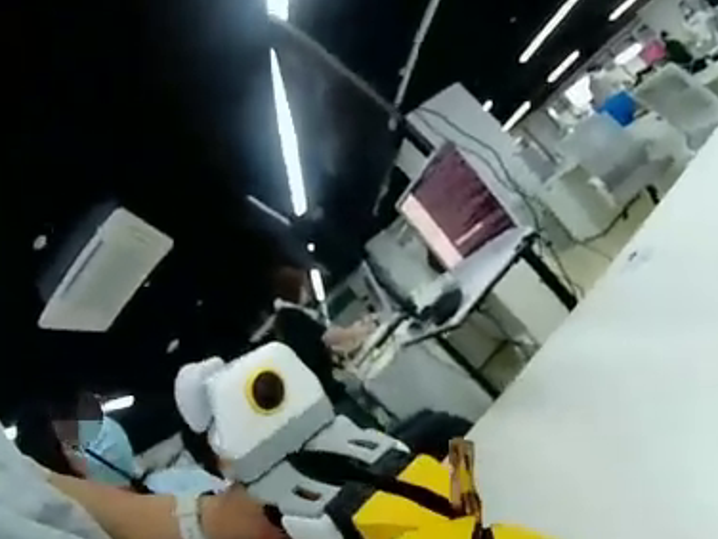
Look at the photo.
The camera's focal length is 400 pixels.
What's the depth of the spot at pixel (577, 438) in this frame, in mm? about 311 millimetres
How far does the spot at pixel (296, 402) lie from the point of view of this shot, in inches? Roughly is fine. about 9 inches
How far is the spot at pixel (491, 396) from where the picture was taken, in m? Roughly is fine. about 1.65 metres
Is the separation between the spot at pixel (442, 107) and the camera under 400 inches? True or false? true
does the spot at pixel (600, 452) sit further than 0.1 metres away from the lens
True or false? true
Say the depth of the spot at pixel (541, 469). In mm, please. about 319 millimetres
